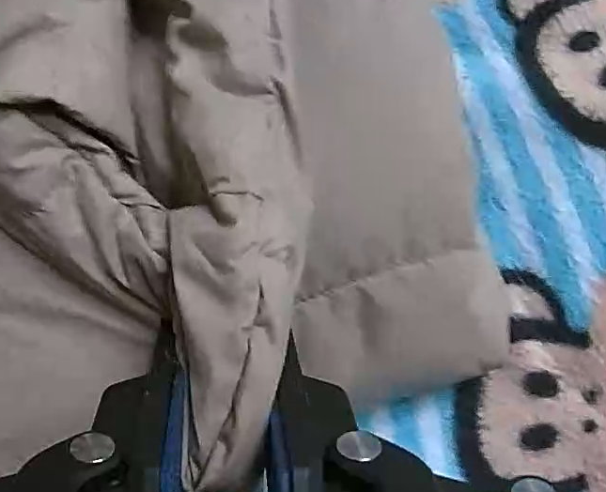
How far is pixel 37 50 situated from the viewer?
12.2 centimetres

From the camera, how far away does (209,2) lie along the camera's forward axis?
0.124 m

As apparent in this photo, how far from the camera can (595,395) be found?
0.517 feet

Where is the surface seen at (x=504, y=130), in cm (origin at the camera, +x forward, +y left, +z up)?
(17.8, -6.6, 3.6)

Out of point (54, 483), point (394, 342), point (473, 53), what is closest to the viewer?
point (54, 483)

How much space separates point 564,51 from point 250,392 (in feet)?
0.498

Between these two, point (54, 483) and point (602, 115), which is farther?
point (602, 115)

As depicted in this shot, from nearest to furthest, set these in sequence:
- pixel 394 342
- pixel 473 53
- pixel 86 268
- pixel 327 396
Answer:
pixel 327 396 < pixel 86 268 < pixel 394 342 < pixel 473 53

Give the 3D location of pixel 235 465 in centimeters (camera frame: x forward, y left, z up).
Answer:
(9.7, 1.1, -3.9)

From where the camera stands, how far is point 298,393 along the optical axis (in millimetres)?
97

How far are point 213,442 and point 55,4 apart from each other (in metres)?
0.111

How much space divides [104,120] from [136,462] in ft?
0.257

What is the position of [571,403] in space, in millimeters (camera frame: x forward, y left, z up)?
(159, -83, -49)

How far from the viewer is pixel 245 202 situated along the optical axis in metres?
0.115

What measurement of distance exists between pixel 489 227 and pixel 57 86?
131 mm

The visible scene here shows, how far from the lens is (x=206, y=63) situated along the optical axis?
12.2 centimetres

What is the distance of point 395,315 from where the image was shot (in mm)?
155

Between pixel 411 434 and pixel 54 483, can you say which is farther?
pixel 411 434

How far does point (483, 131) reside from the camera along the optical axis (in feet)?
0.591

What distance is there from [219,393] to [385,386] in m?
0.068

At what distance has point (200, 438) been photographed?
0.319 feet

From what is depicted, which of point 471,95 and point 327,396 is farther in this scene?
point 471,95
